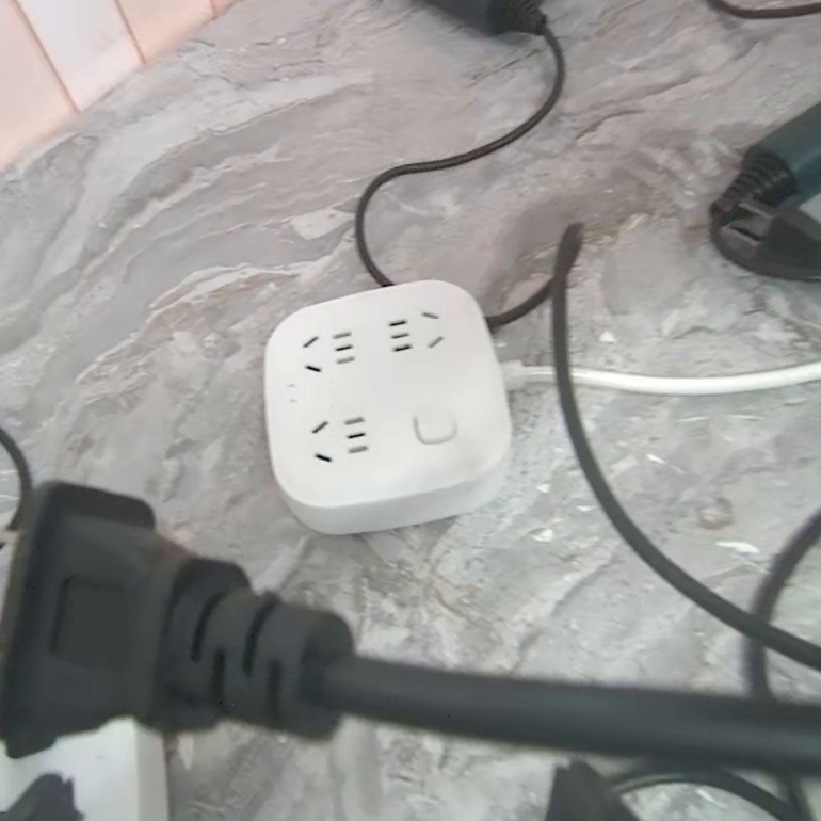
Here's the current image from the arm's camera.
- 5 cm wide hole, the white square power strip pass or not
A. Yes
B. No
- B.
